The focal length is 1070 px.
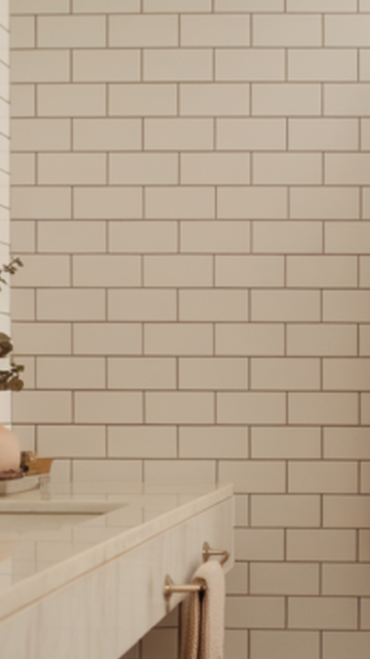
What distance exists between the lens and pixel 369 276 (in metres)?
2.58

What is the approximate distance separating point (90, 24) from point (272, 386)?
97cm

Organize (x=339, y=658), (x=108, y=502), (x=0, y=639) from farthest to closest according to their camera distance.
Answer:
1. (x=339, y=658)
2. (x=108, y=502)
3. (x=0, y=639)

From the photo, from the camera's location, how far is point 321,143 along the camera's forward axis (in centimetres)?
263

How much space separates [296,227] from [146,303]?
0.40 metres

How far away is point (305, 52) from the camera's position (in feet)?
8.71

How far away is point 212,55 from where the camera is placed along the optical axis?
267 centimetres

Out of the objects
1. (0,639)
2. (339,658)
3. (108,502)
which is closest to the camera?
(0,639)

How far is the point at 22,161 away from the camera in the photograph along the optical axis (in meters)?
2.68

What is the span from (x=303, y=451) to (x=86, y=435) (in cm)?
53

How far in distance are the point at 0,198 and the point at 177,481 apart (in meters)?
0.79

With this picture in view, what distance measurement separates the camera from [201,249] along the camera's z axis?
2632 millimetres

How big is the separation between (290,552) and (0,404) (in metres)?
0.78

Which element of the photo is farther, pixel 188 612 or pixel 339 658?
pixel 339 658

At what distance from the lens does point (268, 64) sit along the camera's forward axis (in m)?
2.66

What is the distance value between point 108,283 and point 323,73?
71 cm

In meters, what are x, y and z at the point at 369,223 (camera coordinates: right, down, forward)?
(0.44, -0.25, 2.60)

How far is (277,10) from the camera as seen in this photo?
8.76ft

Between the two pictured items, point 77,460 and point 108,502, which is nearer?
point 108,502

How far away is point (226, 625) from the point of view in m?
2.52

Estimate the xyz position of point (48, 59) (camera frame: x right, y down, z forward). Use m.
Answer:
(-0.33, -0.64, 2.70)

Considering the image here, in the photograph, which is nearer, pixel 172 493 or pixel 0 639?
pixel 0 639

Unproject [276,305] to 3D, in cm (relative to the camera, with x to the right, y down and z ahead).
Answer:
(22, -5, 260)
